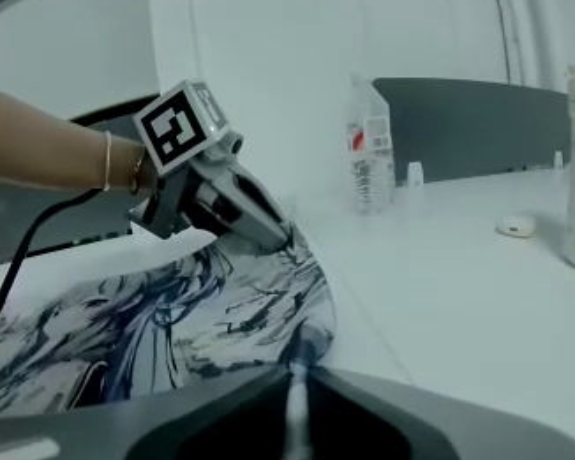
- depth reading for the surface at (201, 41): 554 mm
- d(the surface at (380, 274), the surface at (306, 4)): 700 mm
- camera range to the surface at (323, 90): 642 mm
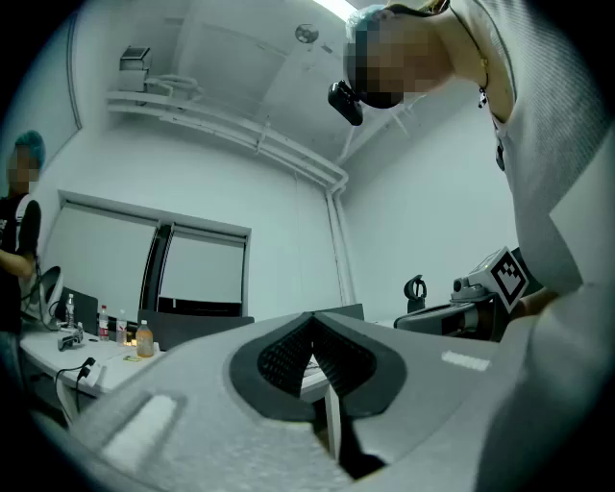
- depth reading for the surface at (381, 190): 1799 mm
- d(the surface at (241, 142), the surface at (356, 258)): 2030 mm
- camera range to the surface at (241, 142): 1377 mm
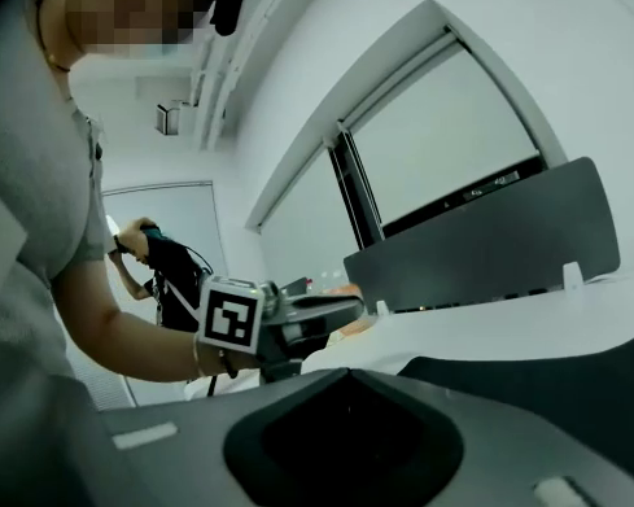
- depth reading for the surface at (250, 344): 190 mm
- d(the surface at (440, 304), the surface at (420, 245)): 178 mm
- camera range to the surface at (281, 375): 211 mm
